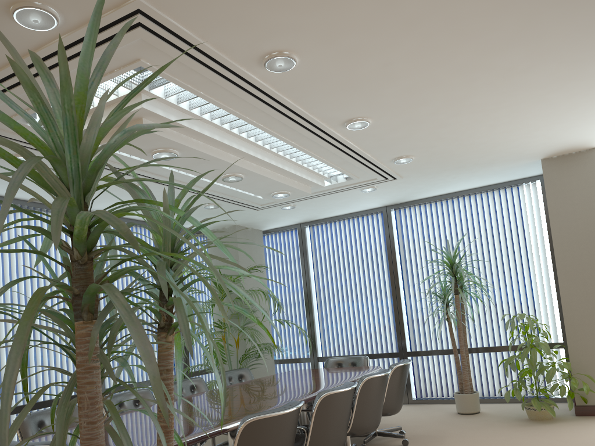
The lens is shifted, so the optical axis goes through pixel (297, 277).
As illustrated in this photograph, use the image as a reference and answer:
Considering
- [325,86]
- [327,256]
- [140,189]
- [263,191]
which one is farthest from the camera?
[327,256]

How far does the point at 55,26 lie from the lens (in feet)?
8.75

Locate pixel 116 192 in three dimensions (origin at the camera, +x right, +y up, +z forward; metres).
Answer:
(-2.06, 0.97, 5.83)

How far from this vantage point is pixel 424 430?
5903mm

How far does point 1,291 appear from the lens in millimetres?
1101

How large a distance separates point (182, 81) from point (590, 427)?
5148mm

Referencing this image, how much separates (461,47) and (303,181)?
2.66 m

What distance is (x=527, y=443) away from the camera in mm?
4956

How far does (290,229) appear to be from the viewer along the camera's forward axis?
8.77 meters

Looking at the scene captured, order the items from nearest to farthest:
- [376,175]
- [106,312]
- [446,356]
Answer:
1. [106,312]
2. [376,175]
3. [446,356]

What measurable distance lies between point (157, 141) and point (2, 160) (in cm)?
163

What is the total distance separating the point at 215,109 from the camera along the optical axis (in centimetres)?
394

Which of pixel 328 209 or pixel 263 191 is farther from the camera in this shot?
pixel 328 209

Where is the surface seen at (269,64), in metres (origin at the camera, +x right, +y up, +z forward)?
(-0.18, 1.36, 3.26)

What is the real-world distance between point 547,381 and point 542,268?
196cm

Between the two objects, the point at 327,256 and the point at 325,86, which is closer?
the point at 325,86

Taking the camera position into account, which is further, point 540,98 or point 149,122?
point 540,98

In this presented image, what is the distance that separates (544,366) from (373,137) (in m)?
3.24

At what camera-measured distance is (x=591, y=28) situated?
3254mm

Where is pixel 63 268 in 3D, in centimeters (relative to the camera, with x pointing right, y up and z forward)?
(-287, 11, 628)

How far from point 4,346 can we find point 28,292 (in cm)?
517

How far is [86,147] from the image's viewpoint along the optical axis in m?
1.01

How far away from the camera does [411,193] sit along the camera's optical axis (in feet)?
23.9
